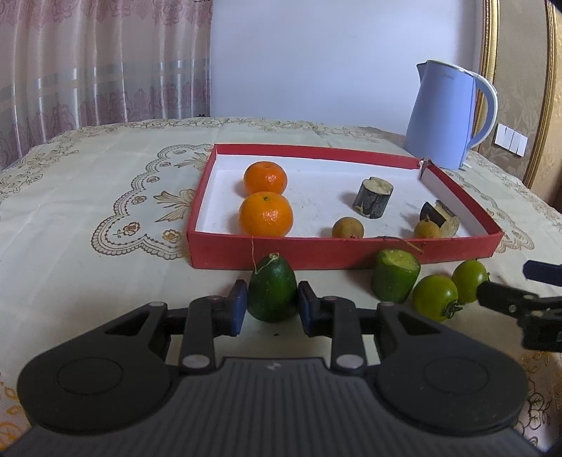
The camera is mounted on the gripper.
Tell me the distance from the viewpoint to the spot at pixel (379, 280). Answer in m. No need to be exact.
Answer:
0.17
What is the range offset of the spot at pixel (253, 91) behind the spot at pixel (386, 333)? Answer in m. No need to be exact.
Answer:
1.07
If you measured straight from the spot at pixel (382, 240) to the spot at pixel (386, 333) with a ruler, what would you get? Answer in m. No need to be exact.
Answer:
0.11
